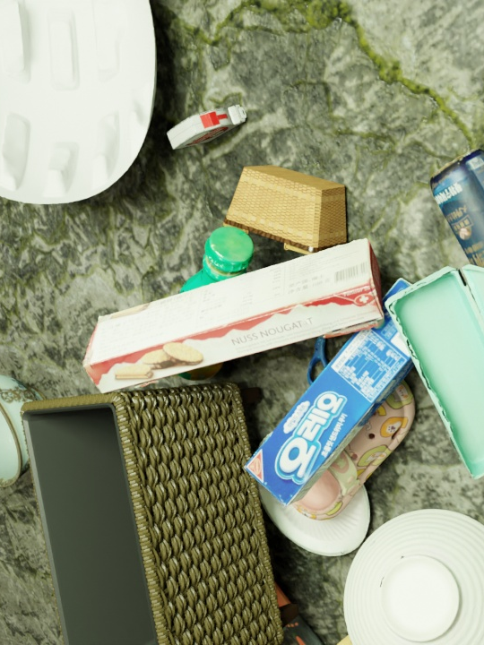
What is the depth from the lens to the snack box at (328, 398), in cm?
74.6
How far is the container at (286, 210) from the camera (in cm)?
78.1
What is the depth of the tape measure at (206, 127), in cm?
80.7
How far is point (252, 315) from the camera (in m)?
0.717
